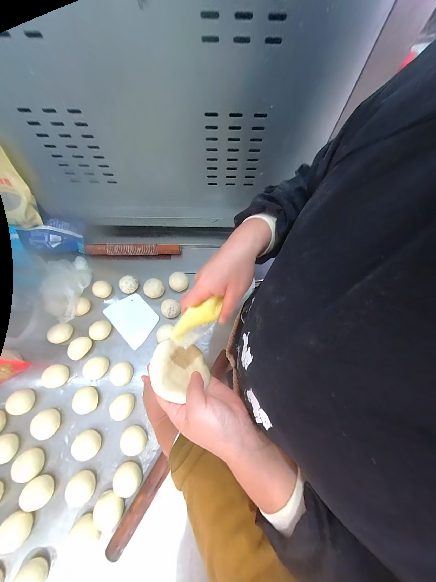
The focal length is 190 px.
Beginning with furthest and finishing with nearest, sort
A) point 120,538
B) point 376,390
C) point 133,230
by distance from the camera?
point 133,230 > point 120,538 > point 376,390

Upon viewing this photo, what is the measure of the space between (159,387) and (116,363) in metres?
0.329

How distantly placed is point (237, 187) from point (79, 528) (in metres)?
0.805

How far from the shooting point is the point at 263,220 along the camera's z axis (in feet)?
0.923

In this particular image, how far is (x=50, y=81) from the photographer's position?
0.316 meters

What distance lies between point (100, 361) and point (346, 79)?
2.620 feet

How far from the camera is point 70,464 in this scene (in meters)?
0.421

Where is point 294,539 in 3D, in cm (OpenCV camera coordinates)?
(7.1, 22.9, 17.9)

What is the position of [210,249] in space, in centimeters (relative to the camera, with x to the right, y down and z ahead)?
(-2.4, -14.1, 66.1)

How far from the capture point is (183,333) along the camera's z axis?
0.795 ft

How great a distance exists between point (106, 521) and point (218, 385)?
402mm

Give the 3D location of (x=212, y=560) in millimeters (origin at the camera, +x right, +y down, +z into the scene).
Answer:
(-7, 318, 229)

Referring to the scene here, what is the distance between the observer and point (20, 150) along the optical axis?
0.421 m

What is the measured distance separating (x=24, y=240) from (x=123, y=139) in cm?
40.7

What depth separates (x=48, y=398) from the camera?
1.571 feet

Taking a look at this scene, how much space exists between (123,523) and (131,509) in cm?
2.1

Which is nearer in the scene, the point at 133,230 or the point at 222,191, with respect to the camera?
the point at 222,191

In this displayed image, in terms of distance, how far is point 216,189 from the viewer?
1.657ft

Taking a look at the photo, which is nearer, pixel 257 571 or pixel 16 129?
pixel 257 571

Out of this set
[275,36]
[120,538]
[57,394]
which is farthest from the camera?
[57,394]

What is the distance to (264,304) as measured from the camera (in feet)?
0.716

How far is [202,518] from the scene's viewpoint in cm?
25.8

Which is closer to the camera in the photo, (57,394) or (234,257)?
(234,257)
